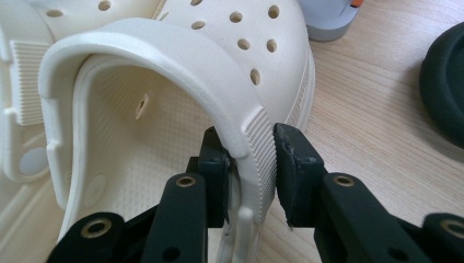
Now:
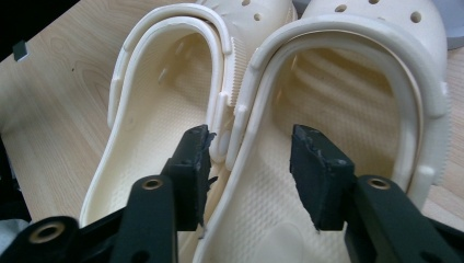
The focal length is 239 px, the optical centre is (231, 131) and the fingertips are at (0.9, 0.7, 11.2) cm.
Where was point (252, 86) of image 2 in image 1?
[56, 117]
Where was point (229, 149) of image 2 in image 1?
[55, 191]
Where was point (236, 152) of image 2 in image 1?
[67, 193]
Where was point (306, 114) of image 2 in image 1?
[179, 122]
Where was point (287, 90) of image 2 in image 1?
[157, 95]
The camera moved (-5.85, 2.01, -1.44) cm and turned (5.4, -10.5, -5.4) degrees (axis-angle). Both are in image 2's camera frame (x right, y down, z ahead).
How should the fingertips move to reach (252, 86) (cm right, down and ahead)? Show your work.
Match in image 1: (56, 117)
Lens distortion: small
Corrected for the turn = (56, 117) rotated by (-5.4, 10.5, 5.4) degrees = (117, 127)
Disparity in x = 117 - 252 = -135 px
Pixels from centre = 117 - 231 = -114 px
Depth = (focal length * move right - pixels from centre * move ahead) / disparity = (239 * (-5.85) - (-114) * (-1.44)) / (-135) = (-1398.15 - 164.16) / (-135) = -1562.31 / (-135) = 11.6 cm
Right of the camera = (x - centre x) * depth / focal length = (252 - 231) * 11.6 / 239 = 1.0 cm
Down from the camera = (y - centre y) * depth / focal length = (86 - 131) * 11.6 / 239 = -2.2 cm
Offset = (right, down, depth) - fingertips = (1.0, -2.2, 11.6) - (0.9, 0.7, 11.2) = (0.1, -2.9, 0.4) cm
Between the fingers? no
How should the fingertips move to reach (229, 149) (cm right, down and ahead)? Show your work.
Match in image 1: (55, 191)
Lens distortion: small
Corrected for the turn = (55, 191) rotated by (-5.4, 10.5, 5.4) degrees = (107, 194)
Disparity in x = 107 - 229 = -122 px
Pixels from centre = 107 - 231 = -124 px
Depth = (focal length * move right - pixels from centre * move ahead) / disparity = (239 * (-5.85) - (-124) * (-1.44)) / (-122) = (-1398.15 - 178.56) / (-122) = -1576.71 / (-122) = 12.9 cm
Right of the camera = (x - centre x) * depth / focal length = (229 - 231) * 12.9 / 239 = -0.1 cm
Down from the camera = (y - centre y) * depth / focal length = (149 - 131) * 12.9 / 239 = 1.0 cm
Offset = (right, down, depth) - fingertips = (-0.1, 1.0, 12.9) - (0.9, 0.7, 11.2) = (-1.0, 0.3, 1.7) cm
Between the fingers? no
